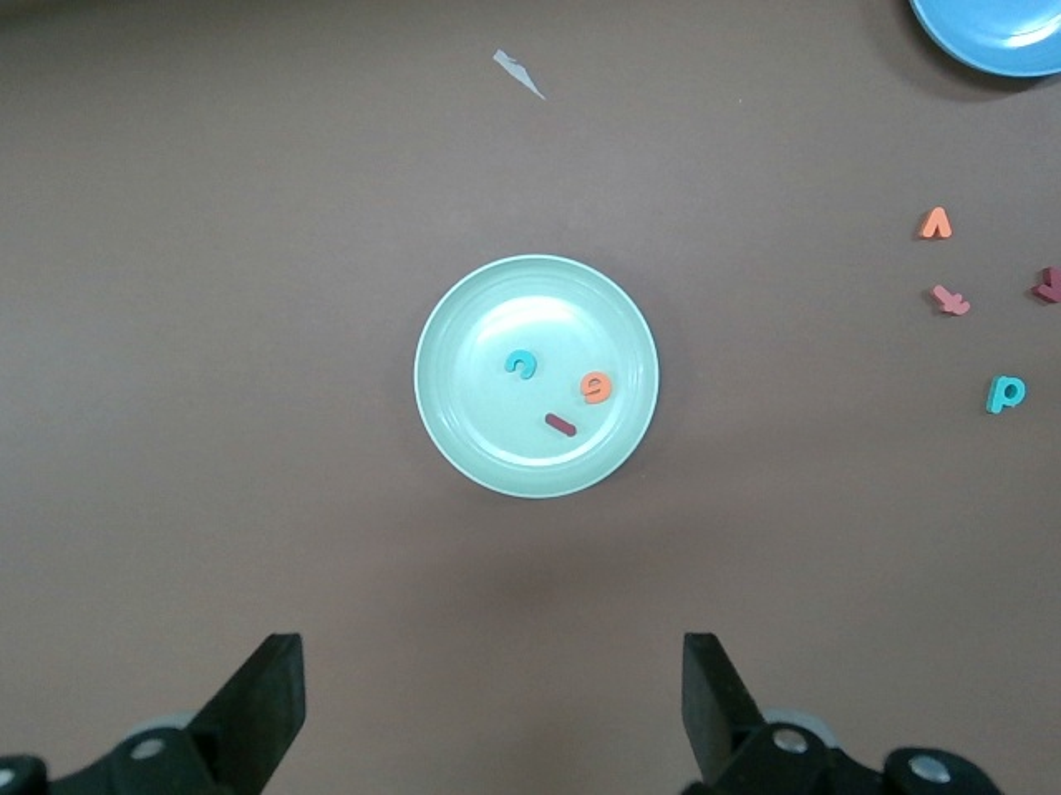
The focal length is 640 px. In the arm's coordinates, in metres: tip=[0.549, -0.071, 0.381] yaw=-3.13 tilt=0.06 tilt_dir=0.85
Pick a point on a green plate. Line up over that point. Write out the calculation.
Green plate: pixel (539, 313)
Spot straight below the gripper: (541, 419)
Error right in the picture ≈ 0.000 m
Error up in the picture ≈ 0.088 m
Picture right, in the arm's axes = (cos(yaw), sin(yaw)) = (cos(-3.13), sin(-3.13)) = (-1.000, -0.012)
Picture up, in the arm's axes = (-sin(yaw), cos(yaw)) = (0.012, -1.000)
Move = error right × picture right + error up × picture up = 0.000 × (-1.000, -0.012) + 0.088 × (0.012, -1.000) = (0.001, -0.088) m
New position = tip + move = (0.549, -0.071) + (0.001, -0.088) = (0.550, -0.159) m
Distance to move = √(0.001² + (-0.088)²) = 0.088 m
Lined up to begin with (within 0.02 m)? 0.088 ≥ 0.02, so no
